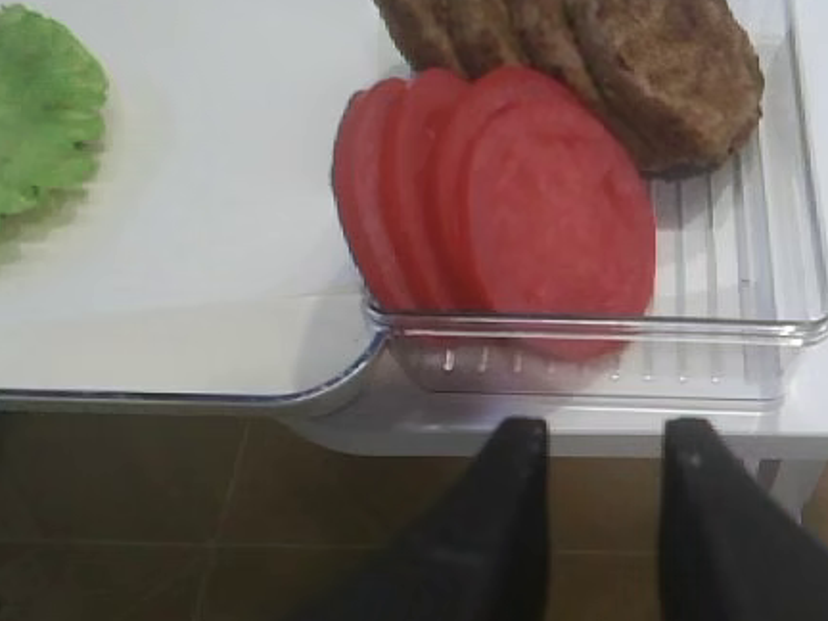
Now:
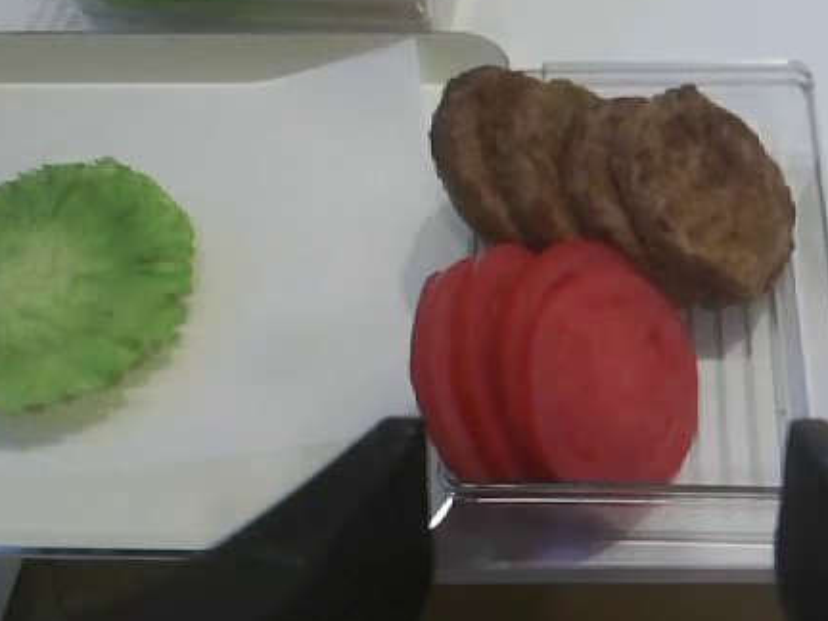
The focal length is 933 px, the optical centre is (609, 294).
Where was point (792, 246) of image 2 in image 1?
[760, 114]
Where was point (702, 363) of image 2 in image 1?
[661, 230]
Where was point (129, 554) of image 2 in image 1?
[8, 398]
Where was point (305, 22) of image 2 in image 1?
out of view
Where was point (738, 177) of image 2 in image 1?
[704, 37]
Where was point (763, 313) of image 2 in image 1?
[727, 183]
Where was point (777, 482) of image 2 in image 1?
[739, 348]
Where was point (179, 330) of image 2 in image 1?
[86, 187]
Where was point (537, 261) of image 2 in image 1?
[479, 86]
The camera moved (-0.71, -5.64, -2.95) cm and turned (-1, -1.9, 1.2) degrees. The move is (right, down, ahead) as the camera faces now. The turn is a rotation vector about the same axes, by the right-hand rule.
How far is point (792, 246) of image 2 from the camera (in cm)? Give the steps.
Same point in image 1: (760, 114)
Lens distortion: small
Corrected for the turn = (760, 114) rotated by (1, 1.9, -1.2) degrees = (789, 92)
Parallax in y = 92 - 246 = -154 px
Pixels from centre = 92 - 294 = -202 px
Depth = (focal length × move down - pixels from centre × move ahead) / parallax = (933 × (-5.64) - (-202) × (-2.95)) / (-154) = (-5262.12 - 595.9) / (-154) = -5858.02 / (-154) = 38.0 cm
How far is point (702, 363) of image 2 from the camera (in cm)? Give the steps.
Same point in image 1: (661, 230)
Lens distortion: small
Corrected for the turn = (661, 230) rotated by (1, 1.9, -1.2) degrees = (691, 212)
Parallax in y = 212 - 363 = -151 px
Pixels from centre = 212 - 294 = -82 px
Depth = (focal length × move down - pixels from centre × move ahead) / parallax = (933 × (-5.64) - (-82) × (-2.95)) / (-151) = (-5262.12 - 241.9) / (-151) = -5504.02 / (-151) = 36.5 cm
